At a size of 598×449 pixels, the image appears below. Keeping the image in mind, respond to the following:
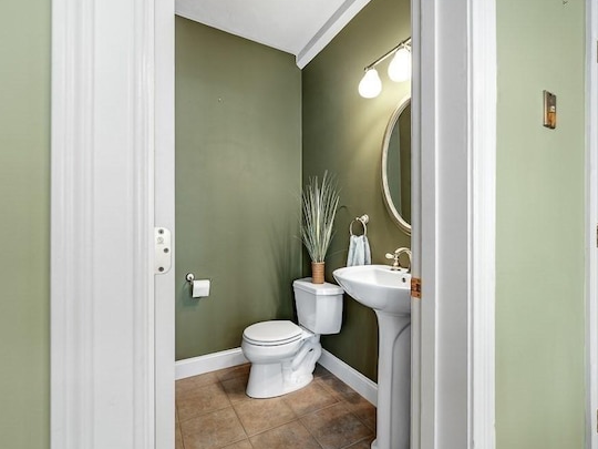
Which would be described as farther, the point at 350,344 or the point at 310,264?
the point at 310,264

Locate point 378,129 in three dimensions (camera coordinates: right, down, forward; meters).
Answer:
(0.49, -0.59, 1.83)

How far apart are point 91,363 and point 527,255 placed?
1131 millimetres

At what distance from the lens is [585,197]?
1126mm

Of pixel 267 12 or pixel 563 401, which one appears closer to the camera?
pixel 563 401

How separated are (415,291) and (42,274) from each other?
0.84m

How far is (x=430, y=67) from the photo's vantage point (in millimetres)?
791

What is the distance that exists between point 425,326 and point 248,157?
1.89 metres

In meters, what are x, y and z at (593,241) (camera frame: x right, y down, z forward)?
(1.12, 0.06, 1.12)

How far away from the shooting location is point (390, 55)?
1724mm

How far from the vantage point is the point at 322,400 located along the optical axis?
5.88ft

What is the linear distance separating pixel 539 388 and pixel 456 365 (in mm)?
465

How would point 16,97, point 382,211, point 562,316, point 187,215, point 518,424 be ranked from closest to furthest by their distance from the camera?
point 16,97
point 518,424
point 562,316
point 382,211
point 187,215

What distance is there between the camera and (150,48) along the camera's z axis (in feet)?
1.48

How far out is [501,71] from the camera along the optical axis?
2.69ft

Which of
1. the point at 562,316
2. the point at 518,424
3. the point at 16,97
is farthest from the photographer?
the point at 562,316

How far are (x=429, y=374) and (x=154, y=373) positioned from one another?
27.7 inches

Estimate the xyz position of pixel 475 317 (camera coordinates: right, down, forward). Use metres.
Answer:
(0.44, 0.23, 0.73)

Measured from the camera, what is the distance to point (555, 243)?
39.8 inches

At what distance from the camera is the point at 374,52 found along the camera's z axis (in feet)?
6.04

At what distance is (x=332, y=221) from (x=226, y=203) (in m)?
0.83

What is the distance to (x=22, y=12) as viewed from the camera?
379mm
